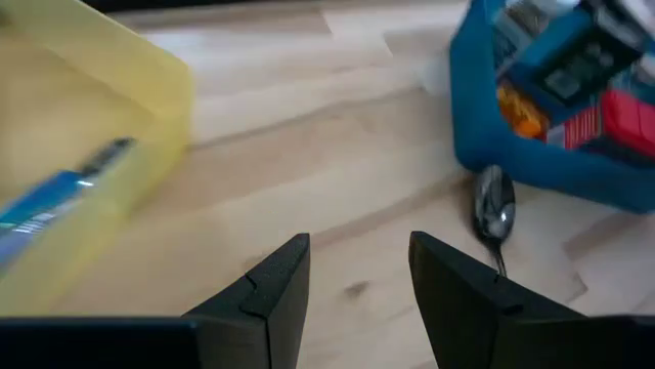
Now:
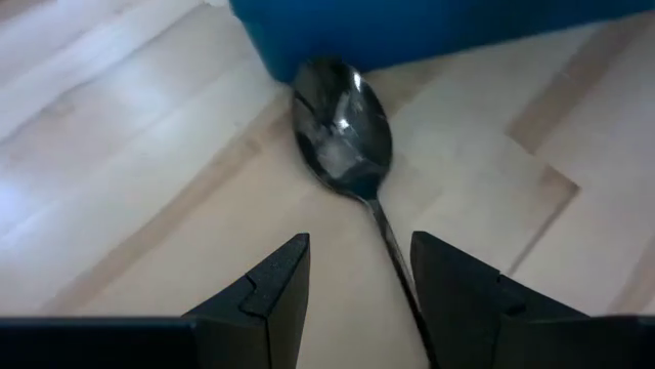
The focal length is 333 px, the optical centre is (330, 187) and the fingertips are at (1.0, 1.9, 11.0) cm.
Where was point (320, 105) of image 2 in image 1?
[498, 190]
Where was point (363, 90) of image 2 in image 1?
[512, 190]
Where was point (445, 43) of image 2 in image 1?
[548, 184]
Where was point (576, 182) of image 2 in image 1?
[587, 286]
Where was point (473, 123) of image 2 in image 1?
[547, 232]
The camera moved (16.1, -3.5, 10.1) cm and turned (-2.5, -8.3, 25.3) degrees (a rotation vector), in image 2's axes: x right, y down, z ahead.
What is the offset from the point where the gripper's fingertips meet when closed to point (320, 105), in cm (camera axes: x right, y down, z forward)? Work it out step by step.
Same point in image 1: (498, 190)
Lens distortion: small
Without the rotation = (498, 190) rotated by (2.5, 8.3, -25.3) degrees = (543, 85)
Disparity in x = 543 - 320 = 223 px
Pixels from centre = 543 - 330 = 213 px
Depth = (focal length · move right - pixels from centre · move ahead) / disparity = (333 · 16.1 - 213 · 10.1) / 223 = (5361.3 - 2151.3) / 223 = 3210 / 223 = 14.4 cm
Right of the camera = (x - centre x) · depth / focal length = (320 - 330) · 14.4 / 333 = -0.4 cm
Down from the camera = (y - centre y) · depth / focal length = (105 - 187) · 14.4 / 333 = -3.5 cm
From the fingertips = (right, down, depth) - fingertips = (-0.4, -3.5, 14.4) - (1.0, 1.9, 11.0) = (-1.4, -5.4, 3.4) cm
Between the fingers? no
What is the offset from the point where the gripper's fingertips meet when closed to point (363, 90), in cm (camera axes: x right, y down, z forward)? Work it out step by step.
Same point in image 1: (512, 190)
Lens distortion: small
Without the rotation = (512, 190) rotated by (2.5, 8.3, -25.3) degrees = (559, 78)
Disparity in x = 559 - 363 = 196 px
Pixels from centre = 559 - 330 = 229 px
Depth = (focal length · move right - pixels from centre · move ahead) / disparity = (333 · 16.1 - 229 · 10.1) / 196 = (5361.3 - 2312.9) / 196 = 3048.4 / 196 = 15.6 cm
Right of the camera = (x - centre x) · depth / focal length = (363 - 330) · 15.6 / 333 = 1.5 cm
Down from the camera = (y - centre y) · depth / focal length = (90 - 187) · 15.6 / 333 = -4.5 cm
From the fingertips = (right, down, depth) - fingertips = (1.5, -4.5, 15.6) - (1.0, 1.9, 11.0) = (0.5, -6.4, 4.6) cm
Between the fingers? no
